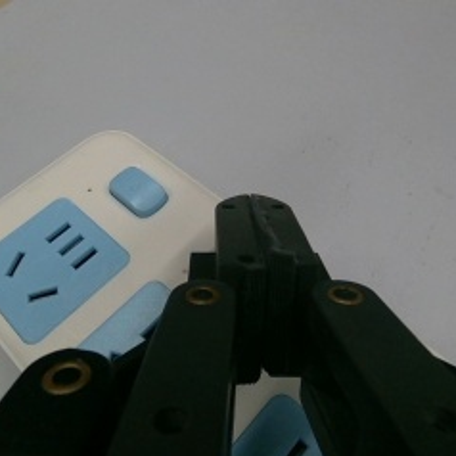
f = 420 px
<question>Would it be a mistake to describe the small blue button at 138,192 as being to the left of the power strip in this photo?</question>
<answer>yes</answer>
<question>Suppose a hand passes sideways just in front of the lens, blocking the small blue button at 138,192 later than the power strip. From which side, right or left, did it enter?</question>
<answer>left</answer>
